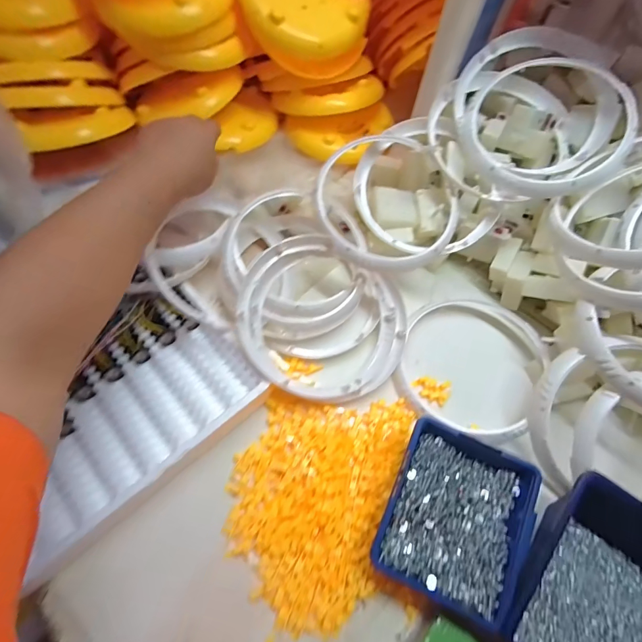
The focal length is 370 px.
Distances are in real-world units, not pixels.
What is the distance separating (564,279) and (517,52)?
0.32 m

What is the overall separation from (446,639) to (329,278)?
39.4 centimetres

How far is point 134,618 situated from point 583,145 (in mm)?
701

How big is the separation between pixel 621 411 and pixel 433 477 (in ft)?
0.83

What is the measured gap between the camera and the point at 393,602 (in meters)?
0.34

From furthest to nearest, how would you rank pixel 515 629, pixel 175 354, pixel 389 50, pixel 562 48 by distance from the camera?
pixel 389 50 > pixel 562 48 > pixel 175 354 > pixel 515 629

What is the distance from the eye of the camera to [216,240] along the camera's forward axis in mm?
468

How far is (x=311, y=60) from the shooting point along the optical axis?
497mm

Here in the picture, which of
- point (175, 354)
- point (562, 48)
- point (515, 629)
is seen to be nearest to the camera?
point (515, 629)

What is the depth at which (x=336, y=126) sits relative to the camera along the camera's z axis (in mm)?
614

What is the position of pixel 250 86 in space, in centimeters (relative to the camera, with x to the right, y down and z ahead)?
(-12.0, -40.2, 63.0)

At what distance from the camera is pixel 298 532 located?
1.144ft

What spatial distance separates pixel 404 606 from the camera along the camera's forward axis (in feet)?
1.10

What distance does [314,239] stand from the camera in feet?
1.43

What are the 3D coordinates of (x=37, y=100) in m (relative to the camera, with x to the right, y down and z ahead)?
(-0.386, -0.300, 0.499)

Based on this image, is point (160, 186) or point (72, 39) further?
point (72, 39)

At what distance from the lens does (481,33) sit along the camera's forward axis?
45.4 cm

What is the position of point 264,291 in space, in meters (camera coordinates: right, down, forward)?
(-0.066, -0.035, 0.426)

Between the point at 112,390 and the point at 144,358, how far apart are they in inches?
1.78

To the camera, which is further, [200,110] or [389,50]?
[389,50]

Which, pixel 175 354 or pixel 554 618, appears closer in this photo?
pixel 554 618

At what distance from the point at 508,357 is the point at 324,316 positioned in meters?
0.24

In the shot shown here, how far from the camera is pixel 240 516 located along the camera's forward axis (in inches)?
14.23
